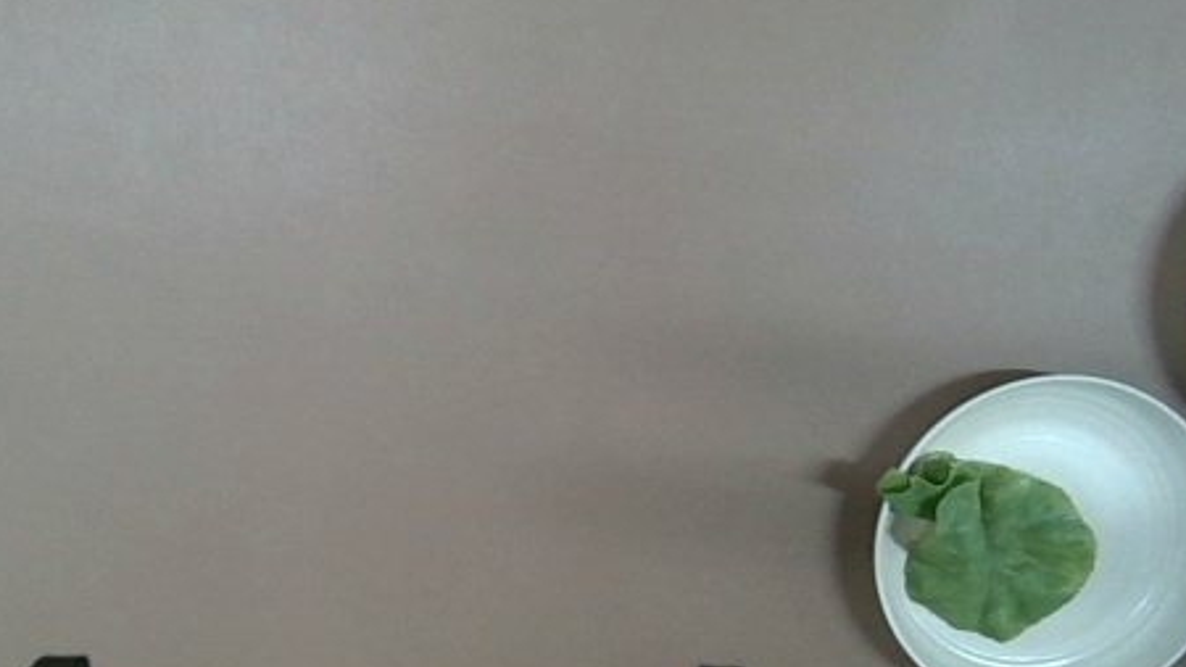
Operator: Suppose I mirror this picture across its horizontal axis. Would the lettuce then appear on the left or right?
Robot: right
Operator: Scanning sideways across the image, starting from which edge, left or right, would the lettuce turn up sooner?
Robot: right
